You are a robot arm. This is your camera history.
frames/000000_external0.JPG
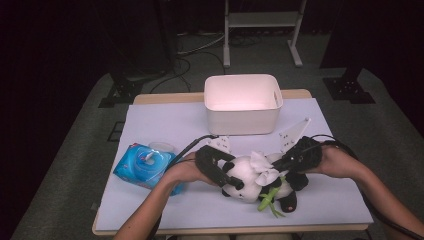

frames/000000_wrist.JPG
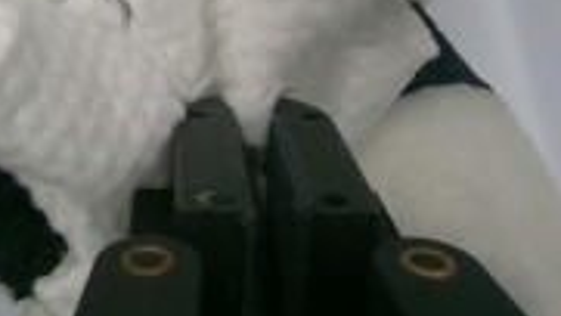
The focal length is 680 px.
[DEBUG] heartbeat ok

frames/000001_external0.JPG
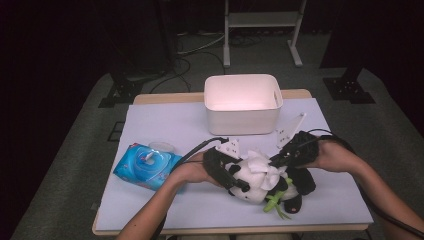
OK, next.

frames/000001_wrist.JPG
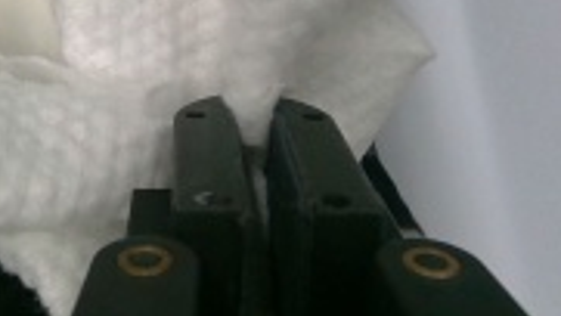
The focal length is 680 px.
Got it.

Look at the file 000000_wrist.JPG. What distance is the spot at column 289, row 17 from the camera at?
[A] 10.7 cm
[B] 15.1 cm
[A]
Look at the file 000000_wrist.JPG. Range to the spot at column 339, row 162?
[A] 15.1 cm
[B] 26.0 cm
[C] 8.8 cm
[C]
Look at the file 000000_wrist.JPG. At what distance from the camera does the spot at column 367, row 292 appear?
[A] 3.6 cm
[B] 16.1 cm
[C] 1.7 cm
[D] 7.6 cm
[D]
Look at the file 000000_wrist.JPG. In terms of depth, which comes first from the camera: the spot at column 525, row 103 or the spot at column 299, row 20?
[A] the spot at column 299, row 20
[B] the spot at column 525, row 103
[A]
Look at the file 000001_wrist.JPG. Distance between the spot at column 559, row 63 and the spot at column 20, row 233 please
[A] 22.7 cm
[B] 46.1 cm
[A]
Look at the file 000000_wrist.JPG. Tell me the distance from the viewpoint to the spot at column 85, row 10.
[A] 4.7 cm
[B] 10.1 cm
[B]
